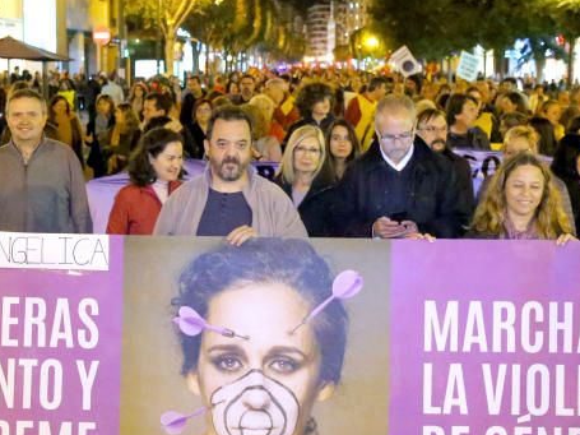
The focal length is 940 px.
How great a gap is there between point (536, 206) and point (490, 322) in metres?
1.09

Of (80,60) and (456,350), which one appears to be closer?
(456,350)

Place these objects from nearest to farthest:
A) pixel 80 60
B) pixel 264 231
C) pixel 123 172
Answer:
pixel 264 231, pixel 123 172, pixel 80 60

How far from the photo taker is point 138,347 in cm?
389

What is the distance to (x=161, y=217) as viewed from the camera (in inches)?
193

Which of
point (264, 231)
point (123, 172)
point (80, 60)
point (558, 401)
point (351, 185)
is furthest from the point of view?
point (80, 60)

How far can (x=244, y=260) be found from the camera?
383cm

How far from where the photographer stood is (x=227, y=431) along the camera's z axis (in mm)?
3860

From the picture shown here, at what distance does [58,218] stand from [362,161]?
1929 mm

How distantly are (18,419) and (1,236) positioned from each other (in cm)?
75

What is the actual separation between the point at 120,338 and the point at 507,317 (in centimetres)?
159

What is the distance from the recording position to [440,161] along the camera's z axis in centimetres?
573

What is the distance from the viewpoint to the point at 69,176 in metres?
5.95

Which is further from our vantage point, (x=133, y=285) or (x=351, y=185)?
(x=351, y=185)

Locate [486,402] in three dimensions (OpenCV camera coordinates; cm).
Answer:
(80, 75, 382)

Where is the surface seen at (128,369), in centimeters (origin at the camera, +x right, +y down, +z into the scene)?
(-66, 62, 390)

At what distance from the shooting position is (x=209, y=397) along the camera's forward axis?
12.7ft

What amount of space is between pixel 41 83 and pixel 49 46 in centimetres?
163

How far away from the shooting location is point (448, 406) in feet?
12.5

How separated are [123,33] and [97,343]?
24637 millimetres

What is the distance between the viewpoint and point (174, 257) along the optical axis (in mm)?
3870

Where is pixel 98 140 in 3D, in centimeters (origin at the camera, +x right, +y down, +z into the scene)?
(-278, -112, 1370)

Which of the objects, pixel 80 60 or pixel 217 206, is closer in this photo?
pixel 217 206
